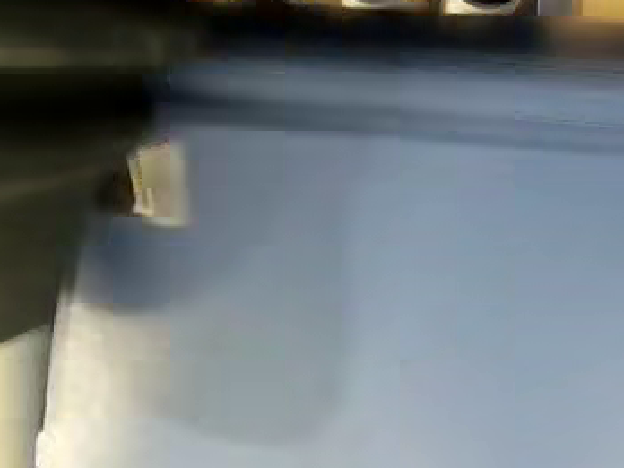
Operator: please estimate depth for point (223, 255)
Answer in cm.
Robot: 8.7 centimeters
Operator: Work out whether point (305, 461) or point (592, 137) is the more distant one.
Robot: point (305, 461)
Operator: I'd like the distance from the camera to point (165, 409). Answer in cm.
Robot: 10.6 centimeters
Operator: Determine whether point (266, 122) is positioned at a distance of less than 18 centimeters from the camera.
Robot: yes
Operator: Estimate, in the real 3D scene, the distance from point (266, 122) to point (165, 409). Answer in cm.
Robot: 6.1 centimeters
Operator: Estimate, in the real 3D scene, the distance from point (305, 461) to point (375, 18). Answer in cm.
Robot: 8.3 centimeters
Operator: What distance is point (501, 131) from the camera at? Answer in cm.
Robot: 7.6 centimeters
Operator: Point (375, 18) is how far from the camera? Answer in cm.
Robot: 8.0 centimeters
